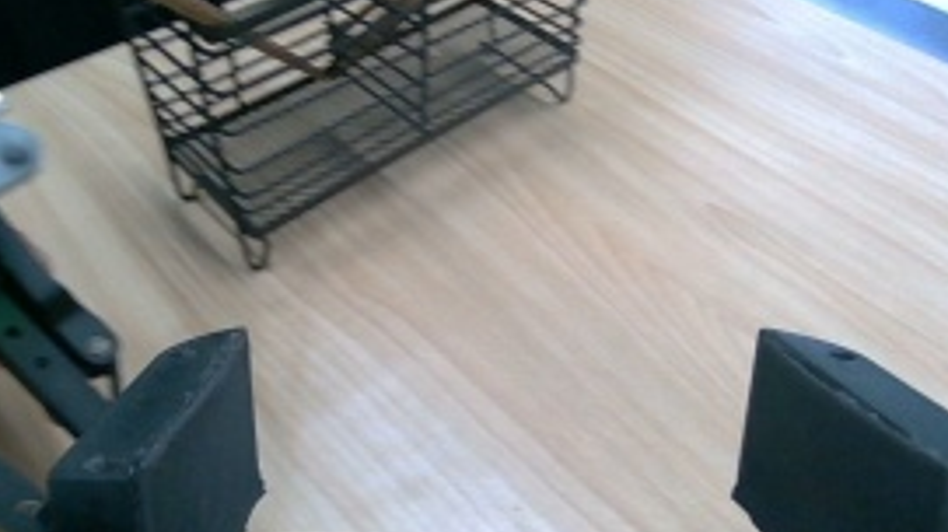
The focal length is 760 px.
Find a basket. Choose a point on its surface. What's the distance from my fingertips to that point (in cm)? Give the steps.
Where the fingertips would meet: pixel (492, 379), depth ≈ 11.2 cm
Basket: pixel (463, 50), depth ≈ 45.5 cm
Ahead = object depth − fingertip depth = 45.5 − 11.2 = 34.3 cm
Right of the fingertips ≈ 1.0 cm
Down from the fingertips ≈ -17.7 cm
Straight-line distance = √(ahead² + right² + down²) = √(34.3² + 1.0² + (-17.7)²) = 38.6 cm
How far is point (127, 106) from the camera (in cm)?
43.0
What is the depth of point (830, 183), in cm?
38.3
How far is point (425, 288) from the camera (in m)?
0.34
